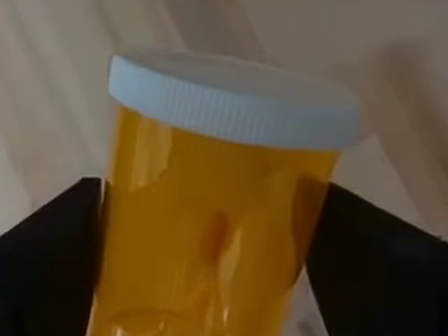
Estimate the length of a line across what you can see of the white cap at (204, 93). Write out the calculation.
Real size ≈ 4.2 cm
Endpoints: (110, 74), (359, 126)
Apparent size = √((359 - 110)² + (126 - 74)²) = 254 px
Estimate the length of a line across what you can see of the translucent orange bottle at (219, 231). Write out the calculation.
Real size ≈ 3.6 cm
Endpoints: (105, 221), (309, 239)
Apparent size = √((309 - 105)² + (239 - 221)²) = 205 px
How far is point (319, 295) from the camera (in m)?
0.10
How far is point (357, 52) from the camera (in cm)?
17.1
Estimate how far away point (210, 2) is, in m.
0.19
